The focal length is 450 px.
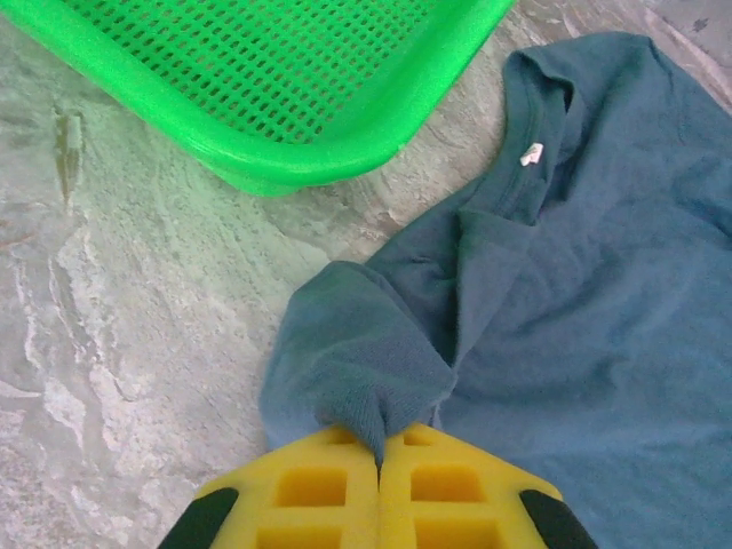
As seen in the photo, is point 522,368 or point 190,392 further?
point 522,368

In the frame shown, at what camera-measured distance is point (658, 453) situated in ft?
0.942

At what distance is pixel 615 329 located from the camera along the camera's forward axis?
299mm

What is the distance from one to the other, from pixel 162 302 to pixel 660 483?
0.318 m

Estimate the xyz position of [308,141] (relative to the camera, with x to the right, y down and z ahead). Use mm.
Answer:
(-39, -83, 276)

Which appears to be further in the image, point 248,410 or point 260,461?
point 248,410

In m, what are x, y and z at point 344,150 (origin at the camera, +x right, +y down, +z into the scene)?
(-0.010, -0.047, 0.170)

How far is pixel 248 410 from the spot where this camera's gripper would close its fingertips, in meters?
0.148

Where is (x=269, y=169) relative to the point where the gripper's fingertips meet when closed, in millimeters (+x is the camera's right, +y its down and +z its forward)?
(-38, -73, 69)

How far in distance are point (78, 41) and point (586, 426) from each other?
313mm

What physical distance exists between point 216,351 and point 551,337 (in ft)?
0.655

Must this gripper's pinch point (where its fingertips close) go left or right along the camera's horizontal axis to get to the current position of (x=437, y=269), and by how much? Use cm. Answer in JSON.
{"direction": "right", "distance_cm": 3.8}

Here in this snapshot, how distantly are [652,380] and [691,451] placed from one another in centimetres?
5.4

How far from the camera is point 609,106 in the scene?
0.341 m

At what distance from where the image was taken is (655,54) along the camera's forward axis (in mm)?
378

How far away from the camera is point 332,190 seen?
0.273m

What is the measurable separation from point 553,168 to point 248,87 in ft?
0.674

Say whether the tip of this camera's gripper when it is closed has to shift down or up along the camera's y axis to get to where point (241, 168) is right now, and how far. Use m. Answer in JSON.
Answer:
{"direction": "up", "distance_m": 0.074}

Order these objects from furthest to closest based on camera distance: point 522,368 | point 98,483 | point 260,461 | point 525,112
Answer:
point 525,112 > point 522,368 > point 98,483 > point 260,461

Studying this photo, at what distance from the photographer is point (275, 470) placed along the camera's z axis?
2.72 inches

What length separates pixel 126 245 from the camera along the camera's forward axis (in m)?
0.227

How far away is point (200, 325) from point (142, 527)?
93 mm

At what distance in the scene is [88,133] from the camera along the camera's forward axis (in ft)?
0.778

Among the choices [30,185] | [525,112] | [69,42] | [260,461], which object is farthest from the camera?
[525,112]

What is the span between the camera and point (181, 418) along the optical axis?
213 millimetres

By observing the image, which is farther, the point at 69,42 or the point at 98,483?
the point at 98,483

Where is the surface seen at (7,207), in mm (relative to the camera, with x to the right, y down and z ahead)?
(-177, -33, 215)
